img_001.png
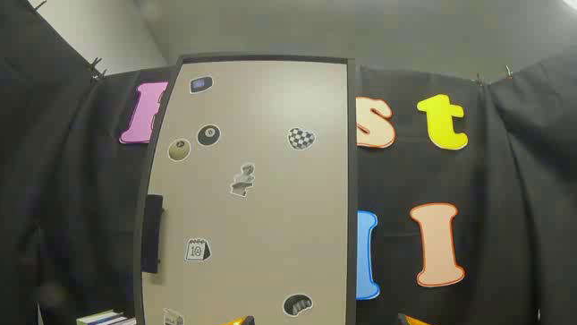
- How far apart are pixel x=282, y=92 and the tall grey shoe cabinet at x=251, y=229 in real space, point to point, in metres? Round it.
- Approximately 0.29 m
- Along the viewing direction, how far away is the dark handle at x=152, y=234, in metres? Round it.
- Approximately 0.45 m
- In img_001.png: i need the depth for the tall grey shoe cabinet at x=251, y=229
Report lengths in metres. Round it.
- Approximately 0.46 m
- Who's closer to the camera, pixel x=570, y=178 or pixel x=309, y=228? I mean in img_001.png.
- Pixel x=309, y=228
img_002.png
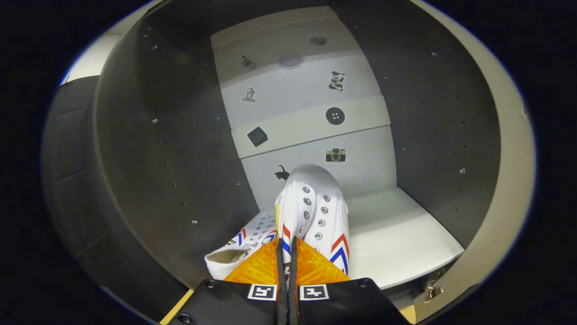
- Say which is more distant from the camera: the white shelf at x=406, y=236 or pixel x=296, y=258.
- The white shelf at x=406, y=236
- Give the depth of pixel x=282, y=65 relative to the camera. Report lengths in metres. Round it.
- Approximately 0.32 m
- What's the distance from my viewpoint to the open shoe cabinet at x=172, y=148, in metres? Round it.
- Approximately 0.19 m
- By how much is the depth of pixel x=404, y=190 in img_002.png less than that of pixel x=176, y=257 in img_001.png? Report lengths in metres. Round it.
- 0.15 m
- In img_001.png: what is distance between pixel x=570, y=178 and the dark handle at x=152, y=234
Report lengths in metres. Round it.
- Approximately 1.10 m
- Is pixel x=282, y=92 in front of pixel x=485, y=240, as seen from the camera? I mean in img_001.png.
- Yes
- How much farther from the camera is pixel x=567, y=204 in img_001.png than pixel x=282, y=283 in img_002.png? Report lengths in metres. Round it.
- 0.51 m
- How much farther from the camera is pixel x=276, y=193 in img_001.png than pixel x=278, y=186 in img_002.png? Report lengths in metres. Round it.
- 0.12 m
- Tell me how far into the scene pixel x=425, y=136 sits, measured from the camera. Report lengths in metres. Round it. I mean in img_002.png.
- Approximately 0.19 m
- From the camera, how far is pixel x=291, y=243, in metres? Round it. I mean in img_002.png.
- Approximately 0.13 m
